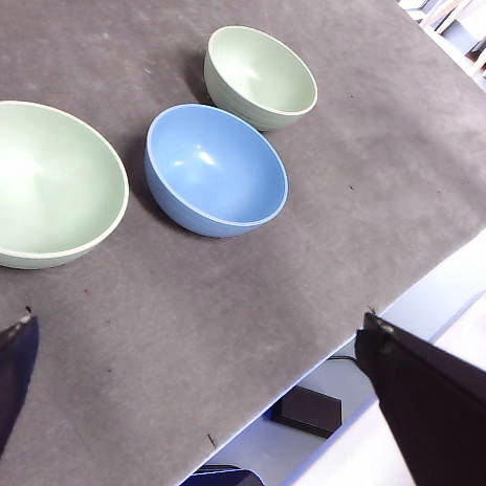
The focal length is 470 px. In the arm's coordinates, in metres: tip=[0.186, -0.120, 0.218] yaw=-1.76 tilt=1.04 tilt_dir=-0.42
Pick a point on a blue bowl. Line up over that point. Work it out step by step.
Blue bowl: pixel (217, 177)
Spot straight below the gripper: (75, 474)
Offset right in the picture: about 0.098 m
Offset up in the picture: about 0.272 m
Picture right, in the arm's axes = (cos(yaw), sin(yaw)) = (cos(-1.76), sin(-1.76)) = (-0.188, -0.982)
Picture up, in the arm's axes = (-sin(yaw), cos(yaw)) = (0.982, -0.188)
Move = offset right * picture right + offset up * picture up = 0.098 * (-0.188, -0.982) + 0.272 * (0.982, -0.188) = (0.249, -0.147) m
New position = tip + move = (0.186, -0.120) + (0.249, -0.147) = (0.435, -0.267) m
Length of the move = sqrt(0.249^2 + (-0.147)^2) = 0.289 m
Already lined up (within 0.02 m)? 0.289 >= 0.02, so no
